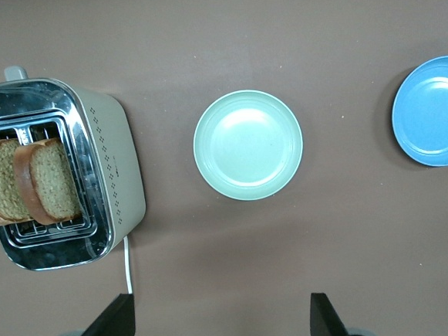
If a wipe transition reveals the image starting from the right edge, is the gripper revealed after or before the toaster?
before
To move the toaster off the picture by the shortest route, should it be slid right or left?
left
